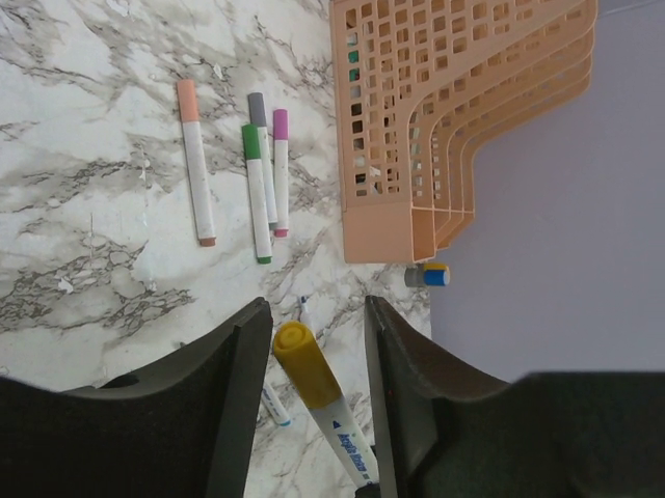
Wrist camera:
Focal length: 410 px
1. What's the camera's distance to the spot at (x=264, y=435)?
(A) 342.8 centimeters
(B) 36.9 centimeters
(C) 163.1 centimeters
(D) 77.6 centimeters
B
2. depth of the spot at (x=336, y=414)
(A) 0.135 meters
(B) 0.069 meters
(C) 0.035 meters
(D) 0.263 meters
A
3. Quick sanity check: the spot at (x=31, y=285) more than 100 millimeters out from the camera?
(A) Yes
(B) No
A
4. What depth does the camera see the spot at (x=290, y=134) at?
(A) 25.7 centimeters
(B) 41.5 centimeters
B
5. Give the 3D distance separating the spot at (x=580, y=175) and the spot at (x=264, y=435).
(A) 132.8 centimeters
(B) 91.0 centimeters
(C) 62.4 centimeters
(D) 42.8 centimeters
C
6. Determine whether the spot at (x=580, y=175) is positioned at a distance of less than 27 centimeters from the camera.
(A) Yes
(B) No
B
